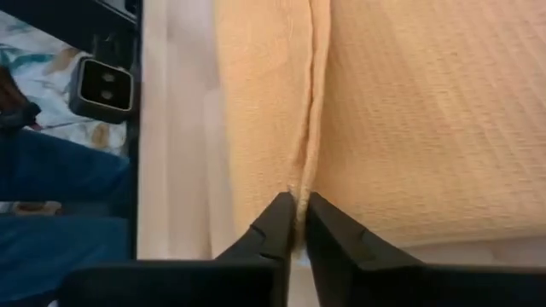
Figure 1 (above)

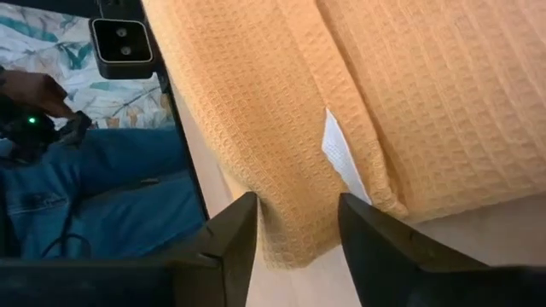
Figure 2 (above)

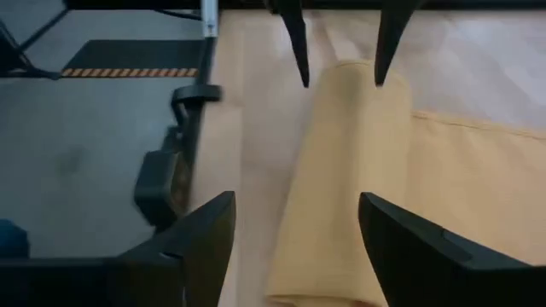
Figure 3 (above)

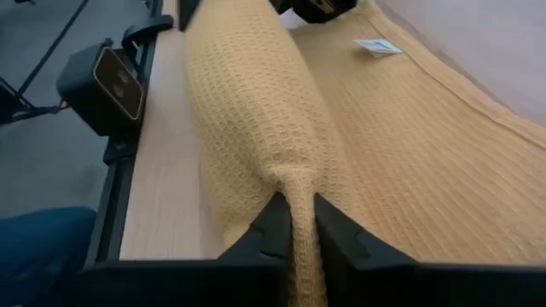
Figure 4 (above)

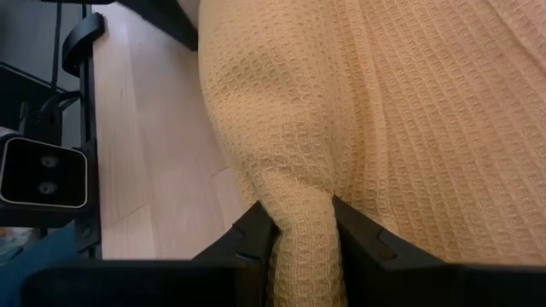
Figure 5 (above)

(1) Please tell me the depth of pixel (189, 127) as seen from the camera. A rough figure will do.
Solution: about 165 mm
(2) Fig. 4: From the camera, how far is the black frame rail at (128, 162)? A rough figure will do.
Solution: about 191 mm
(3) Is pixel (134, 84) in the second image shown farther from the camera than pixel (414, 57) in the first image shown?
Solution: yes
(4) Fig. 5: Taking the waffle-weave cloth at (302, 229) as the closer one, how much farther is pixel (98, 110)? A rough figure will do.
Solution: about 138 mm
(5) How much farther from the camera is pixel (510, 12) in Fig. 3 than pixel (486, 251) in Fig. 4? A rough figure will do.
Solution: 422 mm
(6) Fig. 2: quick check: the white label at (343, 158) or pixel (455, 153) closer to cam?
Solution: pixel (455, 153)
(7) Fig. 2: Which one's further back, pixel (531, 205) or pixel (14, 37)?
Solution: pixel (14, 37)
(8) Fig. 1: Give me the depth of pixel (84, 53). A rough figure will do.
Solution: about 1869 mm
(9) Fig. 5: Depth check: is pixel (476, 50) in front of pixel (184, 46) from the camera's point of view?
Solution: yes
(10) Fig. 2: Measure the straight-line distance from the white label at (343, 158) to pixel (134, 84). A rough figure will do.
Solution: about 2259 mm
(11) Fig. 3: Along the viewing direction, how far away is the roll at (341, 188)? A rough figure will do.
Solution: about 207 mm
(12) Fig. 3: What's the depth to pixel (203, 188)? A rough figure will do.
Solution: about 256 mm
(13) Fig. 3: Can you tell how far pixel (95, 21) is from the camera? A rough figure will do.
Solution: about 2246 mm
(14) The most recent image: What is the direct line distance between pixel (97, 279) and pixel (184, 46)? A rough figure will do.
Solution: about 182 mm
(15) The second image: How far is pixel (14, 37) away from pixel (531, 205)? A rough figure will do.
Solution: about 2320 mm
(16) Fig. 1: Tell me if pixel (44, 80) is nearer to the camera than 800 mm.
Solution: no
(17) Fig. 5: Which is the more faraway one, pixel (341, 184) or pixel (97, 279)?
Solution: pixel (341, 184)
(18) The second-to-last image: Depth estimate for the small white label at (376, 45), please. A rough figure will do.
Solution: about 214 mm
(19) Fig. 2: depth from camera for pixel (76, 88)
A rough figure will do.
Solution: about 1841 mm
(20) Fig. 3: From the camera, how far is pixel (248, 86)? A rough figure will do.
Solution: about 361 mm
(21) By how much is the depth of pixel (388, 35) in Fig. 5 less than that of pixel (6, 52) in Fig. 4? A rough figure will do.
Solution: 2315 mm
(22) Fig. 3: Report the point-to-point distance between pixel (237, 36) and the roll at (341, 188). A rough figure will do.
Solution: about 349 mm
